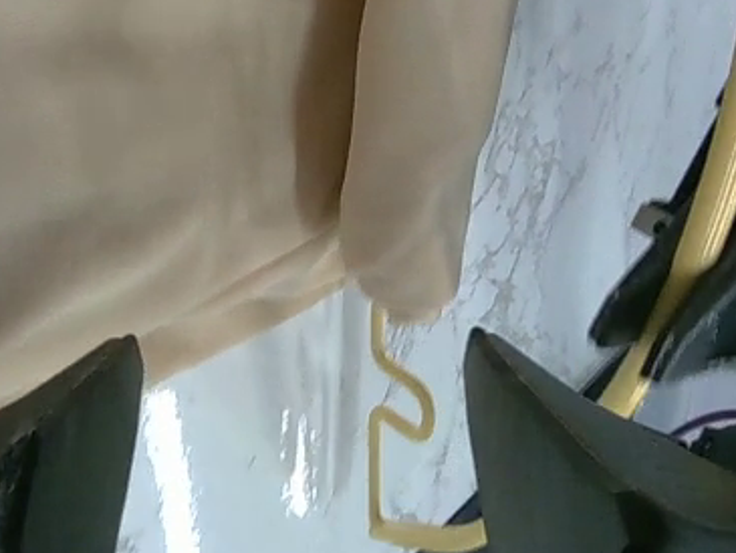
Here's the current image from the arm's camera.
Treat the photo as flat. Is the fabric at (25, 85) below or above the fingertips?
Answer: above
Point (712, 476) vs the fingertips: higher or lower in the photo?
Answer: lower
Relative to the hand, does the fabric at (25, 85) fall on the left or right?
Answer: left
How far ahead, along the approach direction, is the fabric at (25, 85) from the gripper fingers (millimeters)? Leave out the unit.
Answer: 49
